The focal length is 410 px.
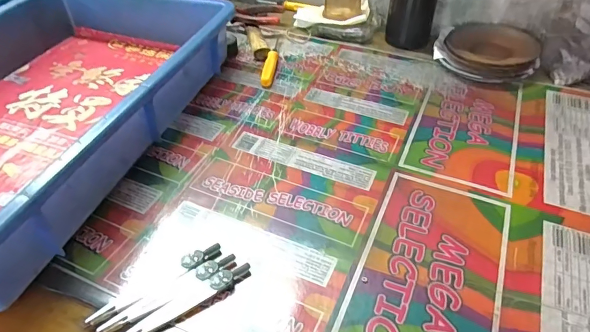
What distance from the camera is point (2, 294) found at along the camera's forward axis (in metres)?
0.29

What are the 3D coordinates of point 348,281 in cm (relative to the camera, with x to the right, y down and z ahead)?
(4.2, 9.1, 32.4)

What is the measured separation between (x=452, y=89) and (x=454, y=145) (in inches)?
4.39

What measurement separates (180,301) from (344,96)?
31.6 centimetres

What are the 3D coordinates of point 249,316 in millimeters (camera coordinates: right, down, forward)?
(-34, 111, 301)

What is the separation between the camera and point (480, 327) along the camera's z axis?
297mm

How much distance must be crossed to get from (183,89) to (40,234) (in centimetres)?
22.2

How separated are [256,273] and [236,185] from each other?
0.332ft

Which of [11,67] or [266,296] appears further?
[11,67]

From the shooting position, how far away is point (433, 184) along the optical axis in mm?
401

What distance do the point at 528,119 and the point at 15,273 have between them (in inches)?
20.67

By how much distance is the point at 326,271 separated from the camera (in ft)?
1.08

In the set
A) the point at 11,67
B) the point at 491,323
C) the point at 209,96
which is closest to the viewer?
the point at 491,323

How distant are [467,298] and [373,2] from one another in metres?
0.49

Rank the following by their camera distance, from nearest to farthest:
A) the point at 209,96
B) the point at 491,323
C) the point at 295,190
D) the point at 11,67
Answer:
1. the point at 491,323
2. the point at 295,190
3. the point at 209,96
4. the point at 11,67

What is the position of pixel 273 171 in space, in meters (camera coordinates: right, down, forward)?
(-0.022, 0.006, 0.416)

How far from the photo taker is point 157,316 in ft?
0.97

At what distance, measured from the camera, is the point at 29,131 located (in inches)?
17.78

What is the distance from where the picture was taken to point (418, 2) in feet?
1.86

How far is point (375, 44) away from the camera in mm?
618

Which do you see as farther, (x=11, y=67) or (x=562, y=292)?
(x=11, y=67)

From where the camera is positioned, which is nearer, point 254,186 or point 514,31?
point 254,186

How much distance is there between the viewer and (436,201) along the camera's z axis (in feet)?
1.26
